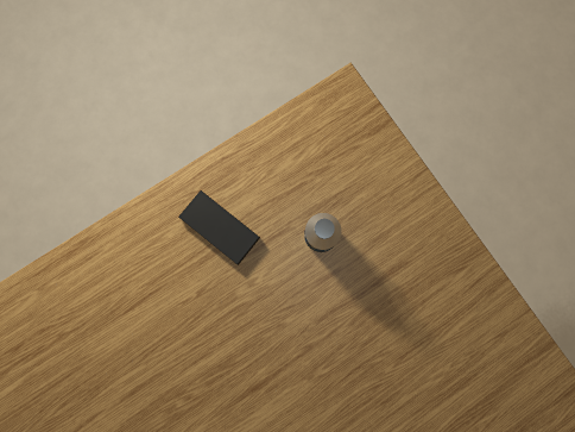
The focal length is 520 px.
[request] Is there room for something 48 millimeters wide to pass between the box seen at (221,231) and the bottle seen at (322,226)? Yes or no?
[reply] Yes
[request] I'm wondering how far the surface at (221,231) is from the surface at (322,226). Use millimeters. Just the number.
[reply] 198
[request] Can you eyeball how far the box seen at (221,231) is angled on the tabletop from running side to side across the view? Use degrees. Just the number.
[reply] 38
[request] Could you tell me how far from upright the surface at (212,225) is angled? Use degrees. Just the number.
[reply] 90
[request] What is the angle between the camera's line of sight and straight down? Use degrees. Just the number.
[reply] 7
